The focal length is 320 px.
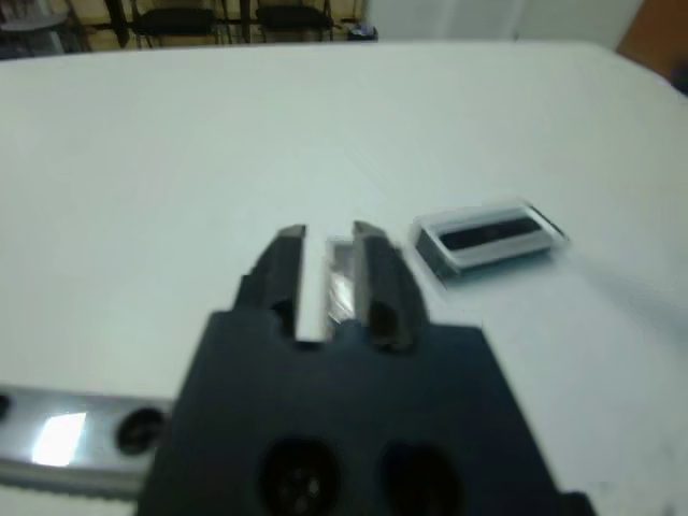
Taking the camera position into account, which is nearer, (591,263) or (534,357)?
(534,357)

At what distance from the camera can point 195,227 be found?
27.3cm

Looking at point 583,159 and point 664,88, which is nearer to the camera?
point 583,159

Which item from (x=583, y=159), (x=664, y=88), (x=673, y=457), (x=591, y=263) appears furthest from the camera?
(x=664, y=88)

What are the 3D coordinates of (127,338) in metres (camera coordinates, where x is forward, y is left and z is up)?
(0.200, 0.127, -0.049)

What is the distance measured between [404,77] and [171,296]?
532mm

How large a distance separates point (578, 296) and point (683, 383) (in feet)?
0.26

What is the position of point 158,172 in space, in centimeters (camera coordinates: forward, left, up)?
(32.8, 17.6, 9.1)

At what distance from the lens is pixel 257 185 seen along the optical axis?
31.8 centimetres

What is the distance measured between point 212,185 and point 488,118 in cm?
39.1

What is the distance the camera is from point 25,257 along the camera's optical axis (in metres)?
0.24

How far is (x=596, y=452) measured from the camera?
0.16m

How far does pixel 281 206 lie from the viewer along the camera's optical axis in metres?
0.29

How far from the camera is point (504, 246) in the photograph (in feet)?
0.79

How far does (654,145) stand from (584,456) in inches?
19.38

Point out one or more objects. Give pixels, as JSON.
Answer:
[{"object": "lid", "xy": [340, 283]}]

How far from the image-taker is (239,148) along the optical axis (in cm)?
36.5

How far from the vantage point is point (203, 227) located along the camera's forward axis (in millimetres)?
273
